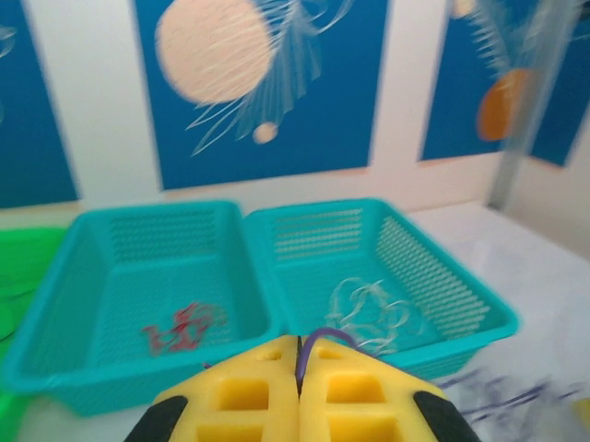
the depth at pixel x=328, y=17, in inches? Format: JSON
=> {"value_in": 23.3}
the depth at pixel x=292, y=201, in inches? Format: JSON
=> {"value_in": 28.7}
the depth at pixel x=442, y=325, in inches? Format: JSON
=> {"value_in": 19.8}
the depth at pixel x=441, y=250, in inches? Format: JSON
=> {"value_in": 20.4}
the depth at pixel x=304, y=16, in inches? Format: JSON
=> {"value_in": 22.7}
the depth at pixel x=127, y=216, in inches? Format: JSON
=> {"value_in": 23.7}
